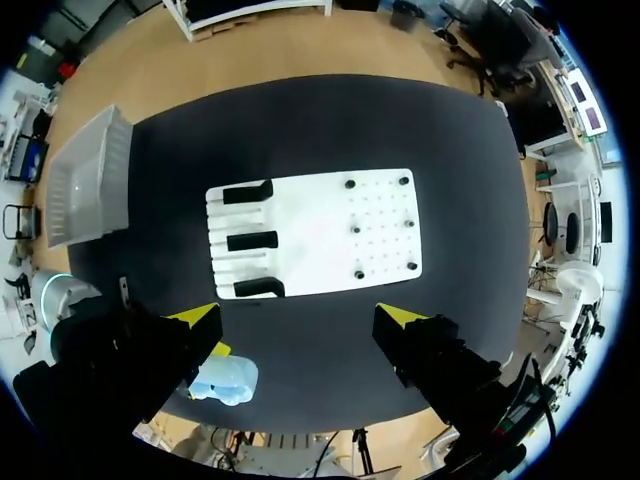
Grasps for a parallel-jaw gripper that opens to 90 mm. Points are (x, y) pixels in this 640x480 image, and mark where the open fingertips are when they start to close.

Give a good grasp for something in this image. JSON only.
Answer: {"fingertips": [[249, 180], [251, 211]]}

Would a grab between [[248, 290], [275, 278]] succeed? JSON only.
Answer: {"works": false, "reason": "too_narrow"}

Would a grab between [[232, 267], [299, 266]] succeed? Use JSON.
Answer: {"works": false, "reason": "slips"}

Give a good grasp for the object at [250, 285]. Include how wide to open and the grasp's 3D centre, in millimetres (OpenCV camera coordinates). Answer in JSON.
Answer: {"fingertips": [[259, 269], [264, 299]], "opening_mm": 42, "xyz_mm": [-59, 67, 269]}

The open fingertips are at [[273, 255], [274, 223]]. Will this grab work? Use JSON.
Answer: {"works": true}

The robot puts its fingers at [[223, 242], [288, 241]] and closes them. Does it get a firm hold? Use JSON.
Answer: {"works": true}

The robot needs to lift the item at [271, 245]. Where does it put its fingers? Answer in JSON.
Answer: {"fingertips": [[253, 224], [256, 256]]}

